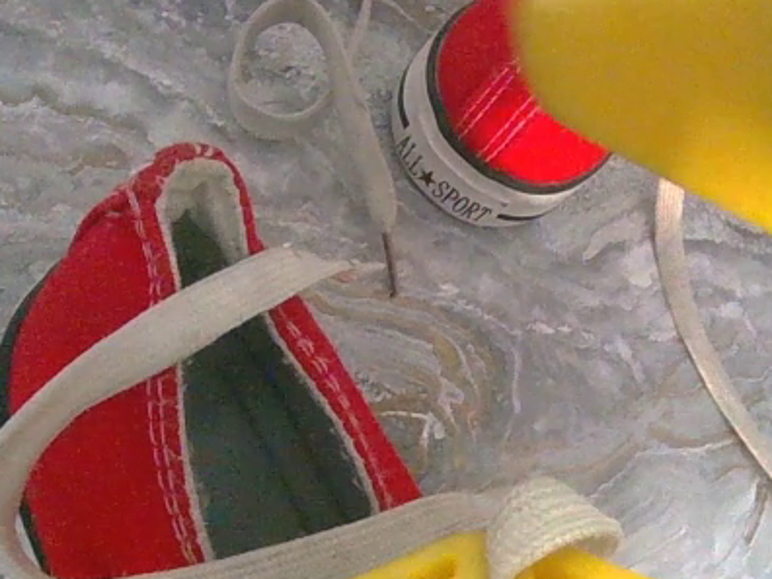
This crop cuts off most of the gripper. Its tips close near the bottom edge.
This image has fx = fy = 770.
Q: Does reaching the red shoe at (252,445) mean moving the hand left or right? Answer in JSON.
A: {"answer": "left"}
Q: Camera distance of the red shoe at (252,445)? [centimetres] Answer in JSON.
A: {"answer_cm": 12.7}
